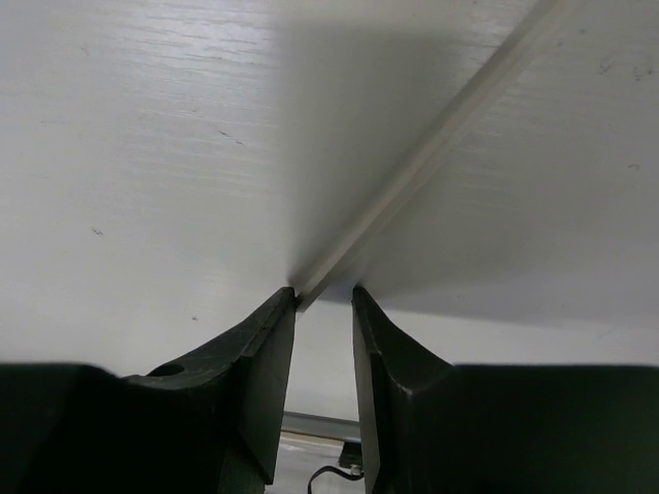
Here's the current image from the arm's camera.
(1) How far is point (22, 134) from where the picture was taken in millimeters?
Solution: 103 millimetres
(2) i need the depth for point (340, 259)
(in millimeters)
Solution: 131 millimetres
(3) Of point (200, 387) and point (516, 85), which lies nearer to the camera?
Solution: point (200, 387)
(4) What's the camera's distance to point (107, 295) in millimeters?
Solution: 173 millimetres
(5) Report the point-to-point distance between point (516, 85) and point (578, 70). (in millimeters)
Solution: 11 millimetres
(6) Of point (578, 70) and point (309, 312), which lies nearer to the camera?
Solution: point (578, 70)
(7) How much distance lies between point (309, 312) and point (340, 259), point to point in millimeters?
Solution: 41 millimetres
